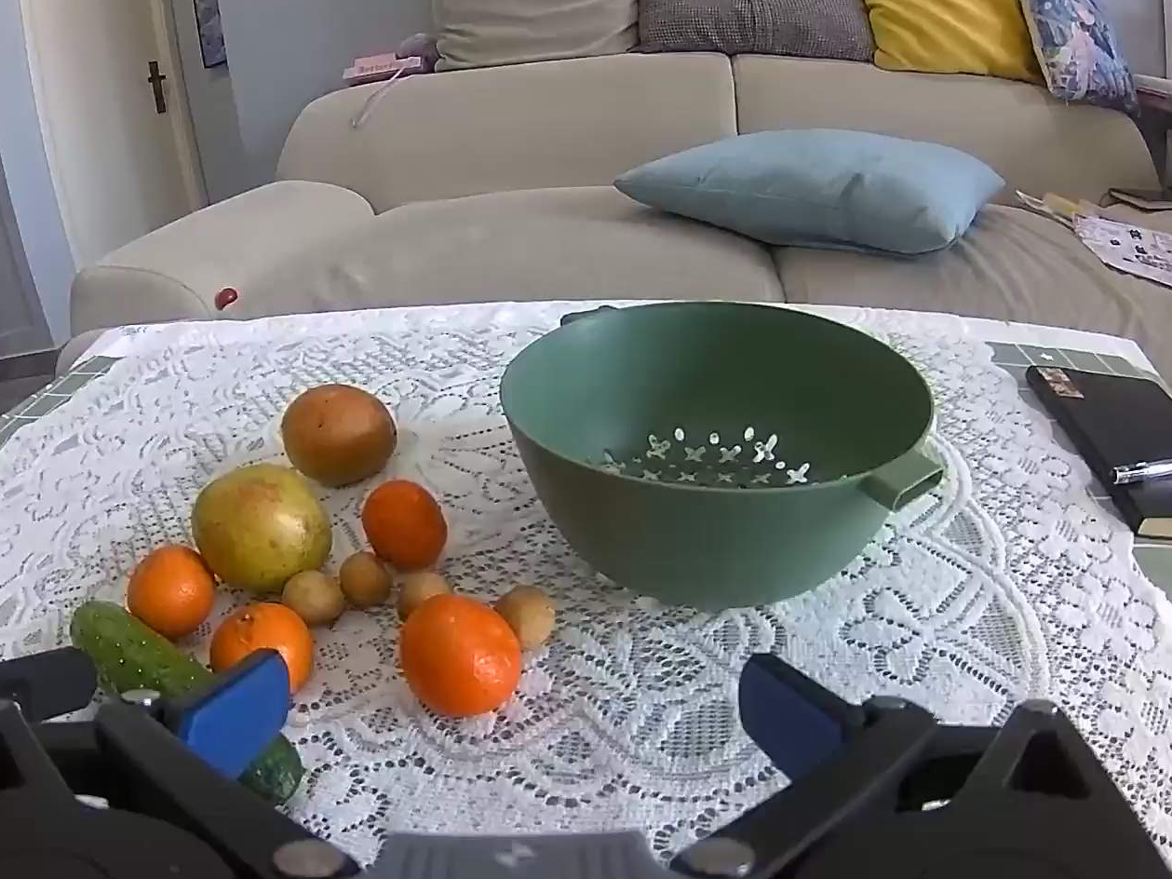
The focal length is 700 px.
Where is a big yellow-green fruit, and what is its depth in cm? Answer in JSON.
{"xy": [262, 528], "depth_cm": 30.1}
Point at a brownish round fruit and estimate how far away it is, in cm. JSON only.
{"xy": [340, 435], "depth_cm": 38.2}
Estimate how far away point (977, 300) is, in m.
0.604
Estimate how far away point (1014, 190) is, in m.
1.003
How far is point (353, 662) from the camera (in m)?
0.290
